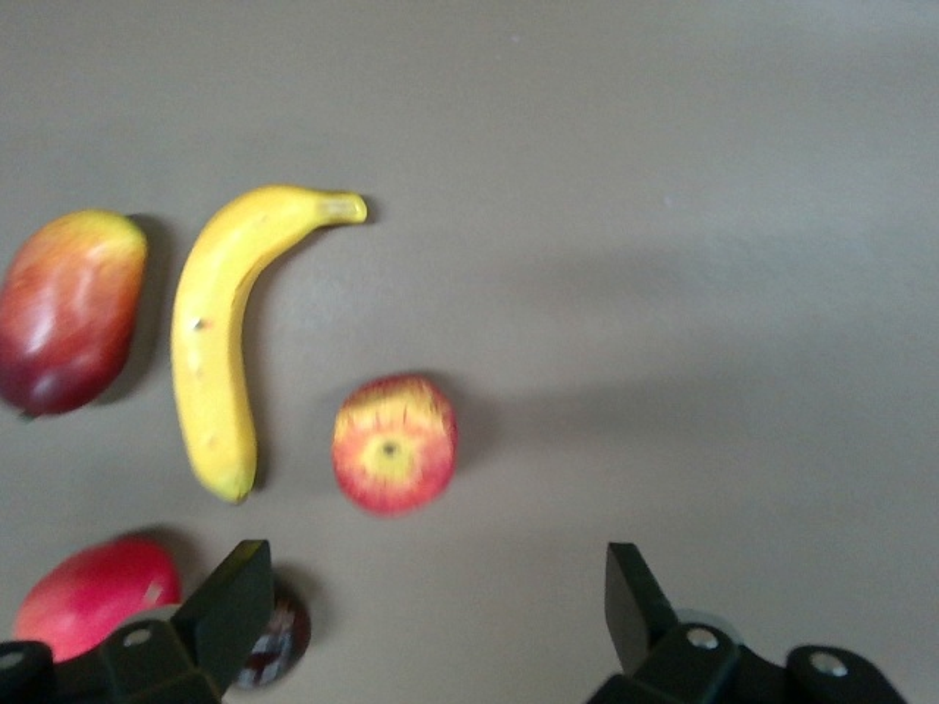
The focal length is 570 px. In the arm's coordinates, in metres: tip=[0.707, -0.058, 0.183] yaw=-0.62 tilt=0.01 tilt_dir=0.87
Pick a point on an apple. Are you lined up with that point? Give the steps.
Apple: pixel (392, 442)
Going straight down, the gripper lands at: (454, 459)
Offset right in the image ≈ -0.031 m
Offset up in the image ≈ 0.012 m
Image right, in the arm's axes = (cos(yaw), sin(yaw)) = (cos(-0.62), sin(-0.62)) = (0.814, -0.581)
Image up, in the arm's axes = (-sin(yaw), cos(yaw)) = (0.581, 0.814)
Move = offset right × image right + offset up × image up = -0.031 × (0.814, -0.581) + 0.012 × (0.581, 0.814) = (-0.018, 0.028) m
New position = tip + move = (0.707, -0.058) + (-0.018, 0.028) = (0.689, -0.030) m
Length of the move = √((-0.018)² + 0.028²) = 0.033 m
Lined up (within 0.02 m)? 0.033 ≥ 0.02, so no
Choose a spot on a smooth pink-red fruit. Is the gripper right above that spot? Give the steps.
Smooth pink-red fruit: pixel (90, 599)
Going straight down, the gripper lands at: (454, 459)
Offset right in the image ≈ -0.195 m
Offset up in the image ≈ -0.071 m
Image right, in the arm's axes = (cos(yaw), sin(yaw)) = (cos(-0.62), sin(-0.62)) = (0.814, -0.581)
Image up, in the arm's axes = (-sin(yaw), cos(yaw)) = (0.581, 0.814)
Move = offset right × image right + offset up × image up = -0.195 × (0.814, -0.581) + (-0.071) × (0.581, 0.814) = (-0.200, 0.056) m
New position = tip + move = (0.707, -0.058) + (-0.200, 0.056) = (0.507, -0.002) m
Length of the move = √((-0.200)² + 0.056²) = 0.208 m
Lined up (within 0.02 m)? 0.208 ≥ 0.02, so no
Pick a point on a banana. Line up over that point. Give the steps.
Banana: pixel (228, 330)
Going straight down, the gripper lands at: (454, 459)
Offset right in the image ≈ -0.124 m
Offset up in the image ≈ 0.070 m
Image right, in the arm's axes = (cos(yaw), sin(yaw)) = (cos(-0.62), sin(-0.62)) = (0.814, -0.581)
Image up, in the arm's axes = (-sin(yaw), cos(yaw)) = (0.581, 0.814)
Move = offset right × image right + offset up × image up = -0.124 × (0.814, -0.581) + 0.070 × (0.581, 0.814) = (-0.060, 0.129) m
New position = tip + move = (0.707, -0.058) + (-0.060, 0.129) = (0.647, 0.071) m
Length of the move = √((-0.060)² + 0.129²) = 0.142 m
Lined up to begin with (within 0.02 m)? 0.142 ≥ 0.02, so no
